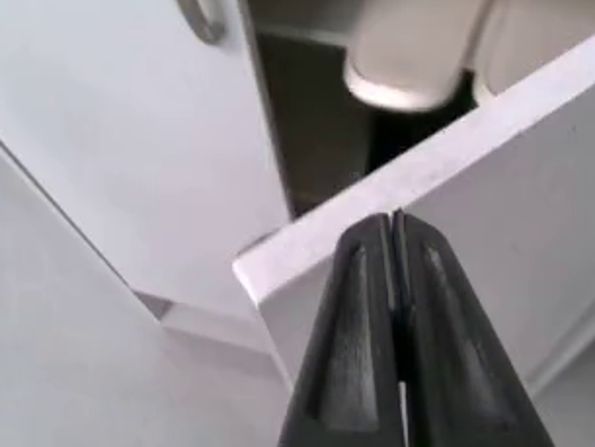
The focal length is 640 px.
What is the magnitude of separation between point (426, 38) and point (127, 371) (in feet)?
2.576

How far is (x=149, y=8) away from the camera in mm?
382

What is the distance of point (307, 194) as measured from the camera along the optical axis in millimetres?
683

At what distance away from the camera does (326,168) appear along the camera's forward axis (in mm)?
687

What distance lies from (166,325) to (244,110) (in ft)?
2.124

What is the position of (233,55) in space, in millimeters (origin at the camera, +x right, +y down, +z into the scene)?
(-38, -101, 399)

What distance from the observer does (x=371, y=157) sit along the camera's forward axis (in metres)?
0.685

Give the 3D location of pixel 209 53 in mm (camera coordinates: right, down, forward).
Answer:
(-52, -103, 403)

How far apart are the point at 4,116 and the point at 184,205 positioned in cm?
16.4

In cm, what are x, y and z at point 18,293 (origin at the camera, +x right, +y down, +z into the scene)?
(-46.7, 12.0, 111.4)

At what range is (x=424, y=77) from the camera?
0.421 metres

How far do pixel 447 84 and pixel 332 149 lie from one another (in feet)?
0.927

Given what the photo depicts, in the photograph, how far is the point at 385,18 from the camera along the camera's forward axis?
0.444 metres

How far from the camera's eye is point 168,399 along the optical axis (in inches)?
39.65

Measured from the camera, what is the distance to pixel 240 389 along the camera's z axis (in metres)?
0.999

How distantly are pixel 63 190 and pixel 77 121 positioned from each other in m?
0.154

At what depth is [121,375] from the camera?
1032 millimetres
